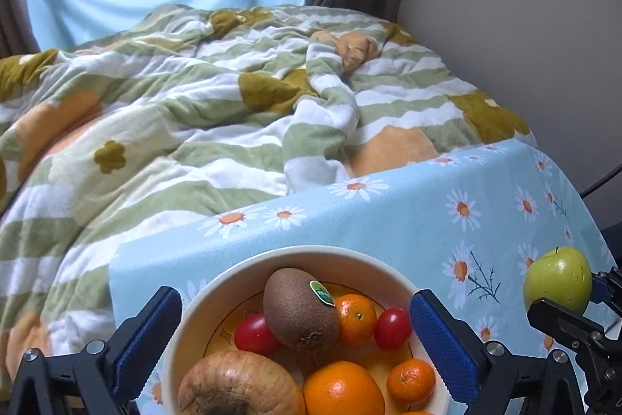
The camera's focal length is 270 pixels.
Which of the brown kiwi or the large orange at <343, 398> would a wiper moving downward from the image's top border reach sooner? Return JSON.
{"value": "the brown kiwi"}
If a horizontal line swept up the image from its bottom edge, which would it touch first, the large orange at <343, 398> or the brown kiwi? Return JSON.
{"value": "the large orange"}
